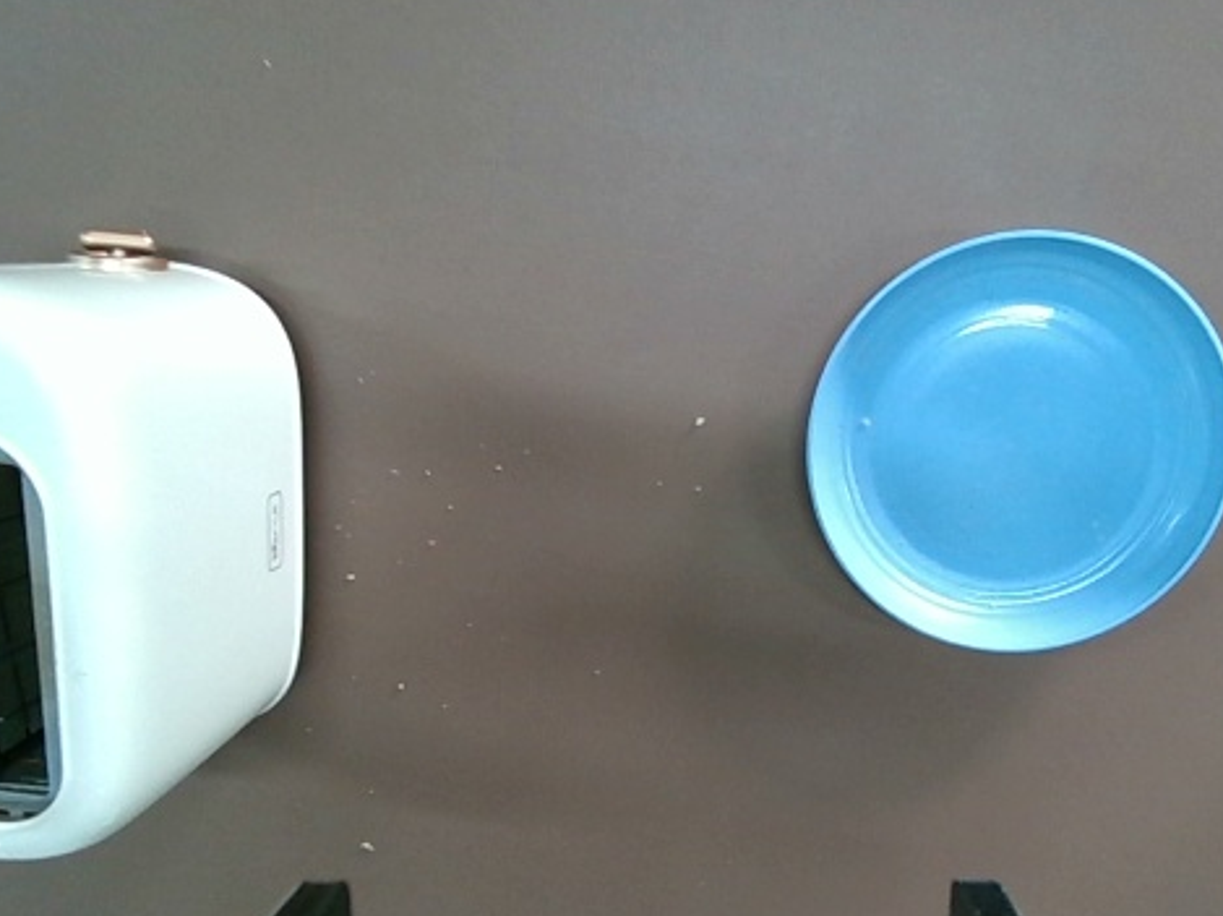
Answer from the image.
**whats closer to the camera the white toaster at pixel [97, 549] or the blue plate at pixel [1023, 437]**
The white toaster.

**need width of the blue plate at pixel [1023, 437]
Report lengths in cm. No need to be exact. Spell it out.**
Twenty centimetres.

